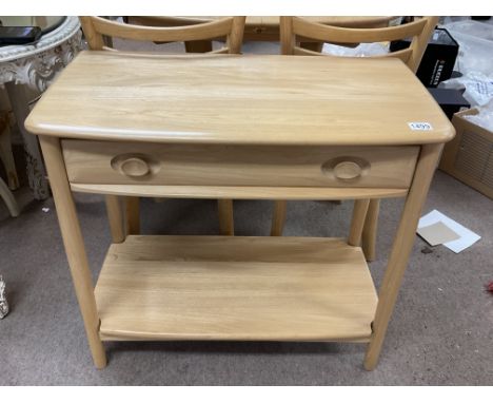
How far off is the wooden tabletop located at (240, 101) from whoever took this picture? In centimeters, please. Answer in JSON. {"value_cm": 133}
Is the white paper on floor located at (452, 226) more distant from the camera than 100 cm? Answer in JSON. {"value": true}
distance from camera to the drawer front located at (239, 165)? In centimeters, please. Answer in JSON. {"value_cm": 130}
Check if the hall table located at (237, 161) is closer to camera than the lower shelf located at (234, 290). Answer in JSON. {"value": true}
